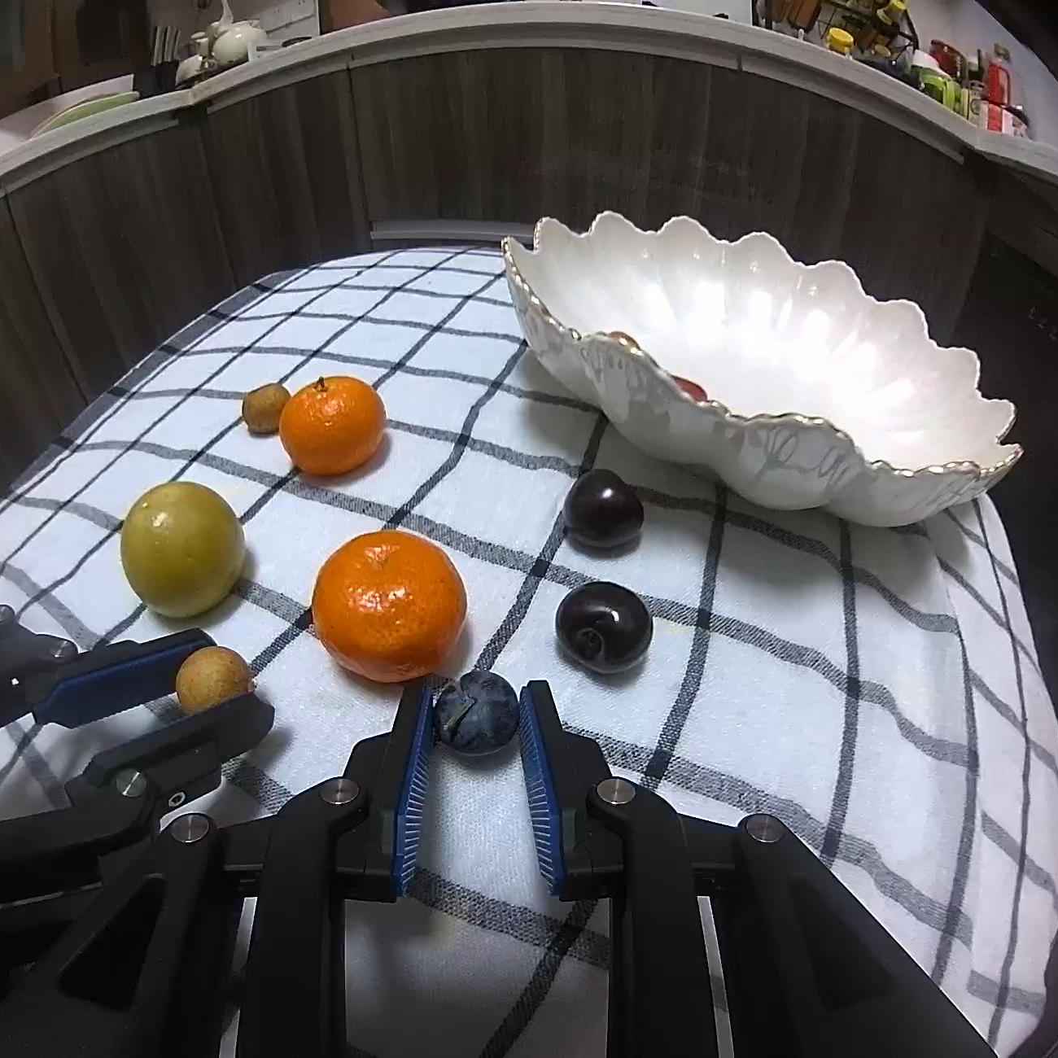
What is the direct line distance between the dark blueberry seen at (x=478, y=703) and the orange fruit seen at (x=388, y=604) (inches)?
about 1.3 inches
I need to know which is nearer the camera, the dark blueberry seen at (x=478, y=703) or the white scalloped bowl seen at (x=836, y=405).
the dark blueberry
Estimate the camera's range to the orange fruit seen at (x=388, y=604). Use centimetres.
about 12.7 centimetres
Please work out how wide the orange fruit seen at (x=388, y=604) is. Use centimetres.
about 4.3 centimetres
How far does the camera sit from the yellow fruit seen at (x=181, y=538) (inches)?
about 5.6 inches
